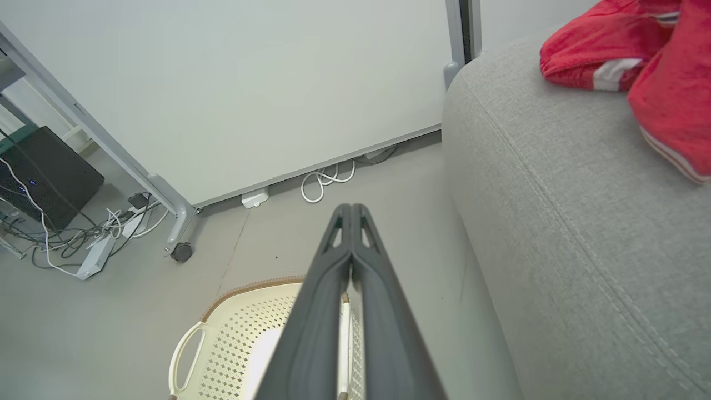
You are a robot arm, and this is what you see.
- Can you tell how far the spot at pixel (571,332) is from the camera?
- Close to 17.8cm.
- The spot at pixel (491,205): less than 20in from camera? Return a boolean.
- True
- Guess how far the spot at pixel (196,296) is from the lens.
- Around 75.9cm.
